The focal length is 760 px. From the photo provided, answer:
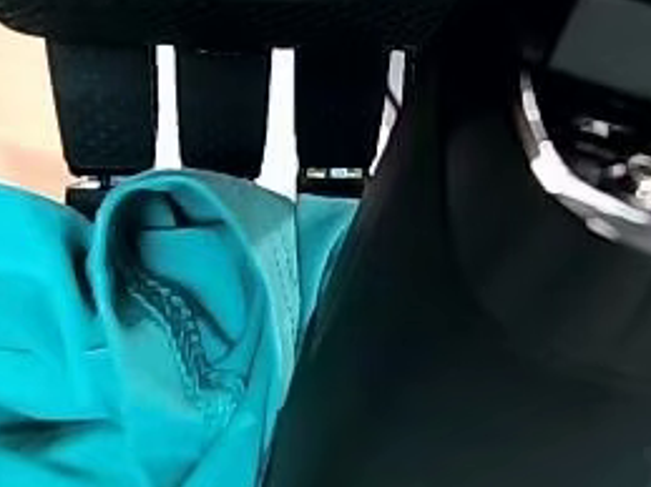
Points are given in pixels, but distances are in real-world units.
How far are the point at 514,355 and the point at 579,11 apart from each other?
26 millimetres

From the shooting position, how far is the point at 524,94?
5.4 centimetres

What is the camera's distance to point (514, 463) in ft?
0.22

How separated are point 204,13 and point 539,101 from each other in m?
0.04

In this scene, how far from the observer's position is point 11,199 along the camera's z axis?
0.11 metres

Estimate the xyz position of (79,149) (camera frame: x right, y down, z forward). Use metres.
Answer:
(-0.041, -0.016, 0.125)

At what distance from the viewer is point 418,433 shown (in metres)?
0.07

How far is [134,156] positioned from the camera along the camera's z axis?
127mm

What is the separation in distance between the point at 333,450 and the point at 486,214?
0.097ft

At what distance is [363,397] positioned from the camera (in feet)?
0.22

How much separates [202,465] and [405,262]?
4.7 cm

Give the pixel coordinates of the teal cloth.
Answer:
[61, 420]

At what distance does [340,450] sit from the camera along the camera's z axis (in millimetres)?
72

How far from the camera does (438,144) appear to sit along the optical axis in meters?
0.06

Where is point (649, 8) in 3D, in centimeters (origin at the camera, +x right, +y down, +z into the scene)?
(2.3, -1.6, 5.3)
